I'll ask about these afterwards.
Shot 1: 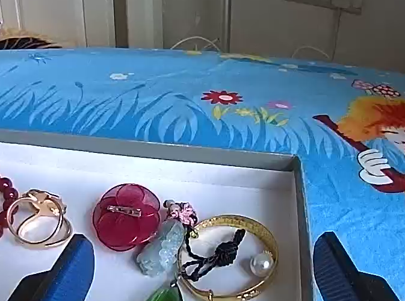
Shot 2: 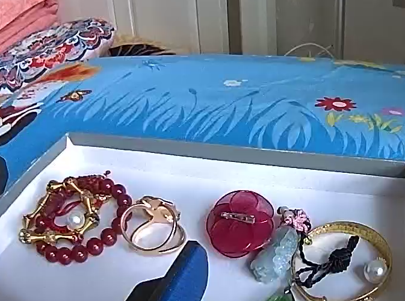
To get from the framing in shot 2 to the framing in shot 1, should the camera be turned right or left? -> right
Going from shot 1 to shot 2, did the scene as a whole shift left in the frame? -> no
